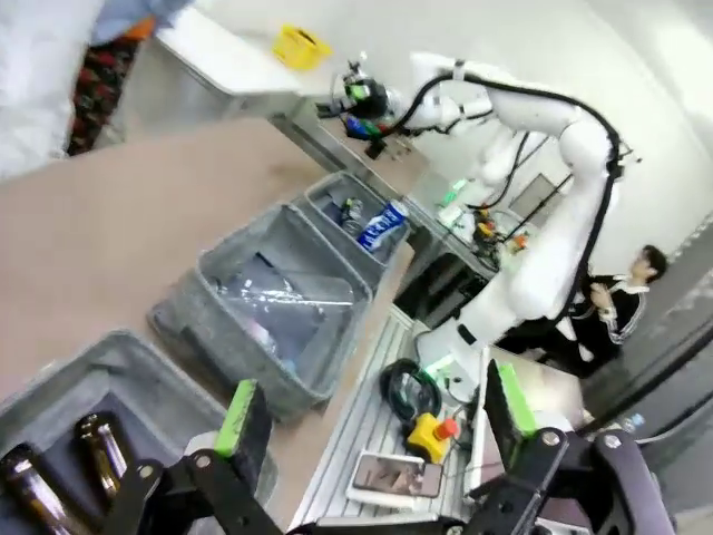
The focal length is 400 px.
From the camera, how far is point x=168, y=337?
1.5 feet
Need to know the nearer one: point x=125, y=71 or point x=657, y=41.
Point x=125, y=71
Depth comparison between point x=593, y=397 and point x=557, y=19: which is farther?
Point x=593, y=397
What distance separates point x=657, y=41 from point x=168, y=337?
10.3 feet
